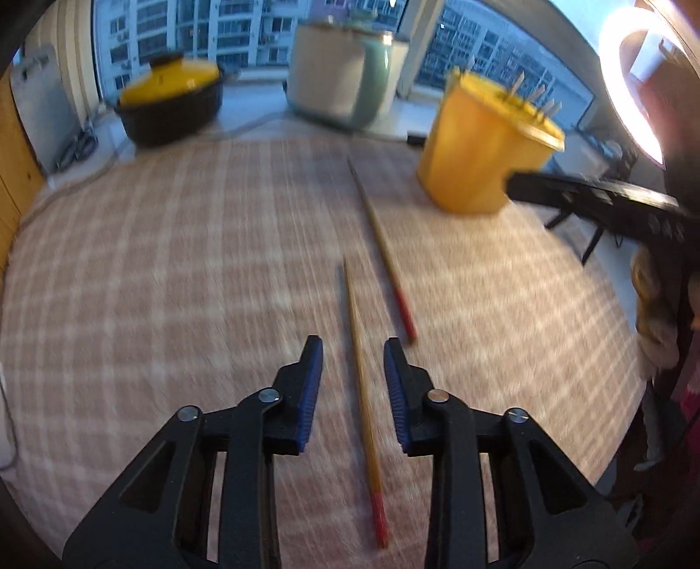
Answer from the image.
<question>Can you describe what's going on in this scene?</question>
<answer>A black two-fingered gripper is held over a table covered with a checked cloth, where two slim sticks with red ends are lying. Behind them are a dark pot with a yellow lid, a pale pot with a green handle and a yellow container. Apartment buildings can be seen through the windows at the back.</answer>
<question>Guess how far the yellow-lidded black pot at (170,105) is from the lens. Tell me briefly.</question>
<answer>Roughly 20.9 centimetres.</answer>
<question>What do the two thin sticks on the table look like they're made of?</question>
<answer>They look like they're made of wood or bamboo, with red coloring at one end.</answer>
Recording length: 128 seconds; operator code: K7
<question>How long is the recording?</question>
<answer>128 seconds</answer>
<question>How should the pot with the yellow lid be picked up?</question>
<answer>Level, with support on both sides</answer>
